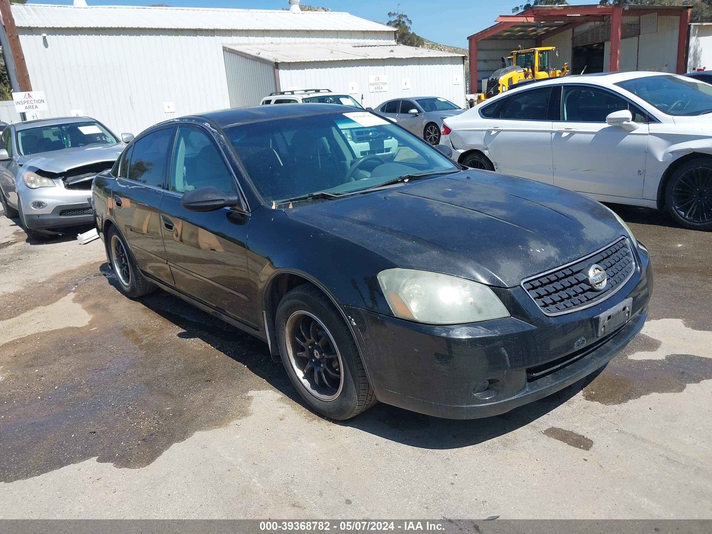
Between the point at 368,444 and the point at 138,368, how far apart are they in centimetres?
197

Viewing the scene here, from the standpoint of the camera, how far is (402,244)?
284cm

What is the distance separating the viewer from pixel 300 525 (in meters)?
2.47

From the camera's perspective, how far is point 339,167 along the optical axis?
386 cm

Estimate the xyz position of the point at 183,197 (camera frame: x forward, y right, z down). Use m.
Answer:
(3.62, -1.06, -0.43)

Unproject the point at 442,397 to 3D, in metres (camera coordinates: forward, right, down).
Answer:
(2.63, 0.39, 0.58)

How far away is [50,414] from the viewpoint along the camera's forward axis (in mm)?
3623

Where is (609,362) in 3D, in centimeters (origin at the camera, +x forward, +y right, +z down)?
(359, 154, 58)

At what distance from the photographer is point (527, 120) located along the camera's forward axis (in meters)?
7.09

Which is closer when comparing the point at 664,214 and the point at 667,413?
the point at 667,413

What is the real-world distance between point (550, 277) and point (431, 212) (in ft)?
2.46

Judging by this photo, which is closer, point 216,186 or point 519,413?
point 519,413

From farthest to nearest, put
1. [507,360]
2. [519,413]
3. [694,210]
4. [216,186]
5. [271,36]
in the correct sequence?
[271,36] → [694,210] → [216,186] → [519,413] → [507,360]

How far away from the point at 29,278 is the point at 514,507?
6182mm

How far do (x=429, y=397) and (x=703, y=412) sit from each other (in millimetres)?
1474

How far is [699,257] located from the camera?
5230 millimetres

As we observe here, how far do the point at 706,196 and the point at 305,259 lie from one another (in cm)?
461

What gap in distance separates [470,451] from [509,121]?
17.4 ft

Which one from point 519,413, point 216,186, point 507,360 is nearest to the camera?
point 507,360

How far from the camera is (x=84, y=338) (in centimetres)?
481

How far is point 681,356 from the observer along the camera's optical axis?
357 cm

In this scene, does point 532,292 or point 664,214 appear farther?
point 664,214

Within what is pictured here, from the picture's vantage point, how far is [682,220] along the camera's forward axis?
595cm
